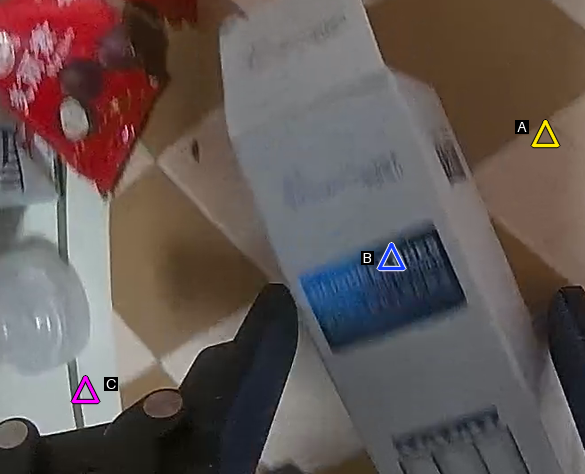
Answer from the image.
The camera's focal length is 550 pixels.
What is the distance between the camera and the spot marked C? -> Somewhere near 6.4 inches.
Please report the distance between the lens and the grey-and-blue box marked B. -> Depth: 3.4 inches.
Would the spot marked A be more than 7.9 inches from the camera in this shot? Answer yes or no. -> No.
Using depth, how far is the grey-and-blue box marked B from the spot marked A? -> The distance is about 1.8 inches.
